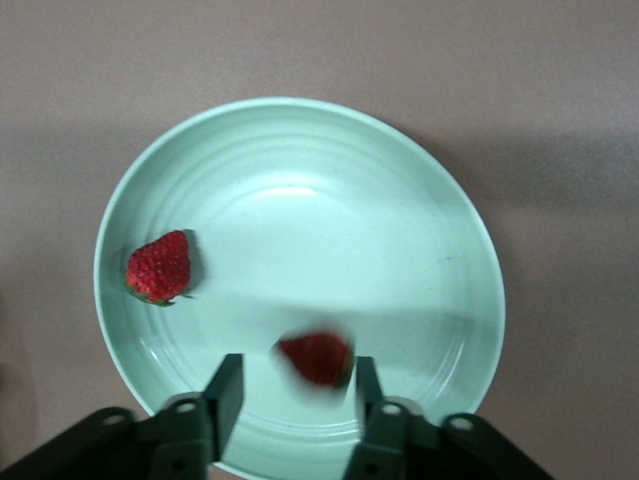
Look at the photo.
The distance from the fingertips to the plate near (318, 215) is 8.1 centimeters.
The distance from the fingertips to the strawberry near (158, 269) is 8.8 centimeters.
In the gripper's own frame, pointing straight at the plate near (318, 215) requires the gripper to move up.
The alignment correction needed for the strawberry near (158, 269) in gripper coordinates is 6.9 centimeters to the left and 4.8 centimeters up.
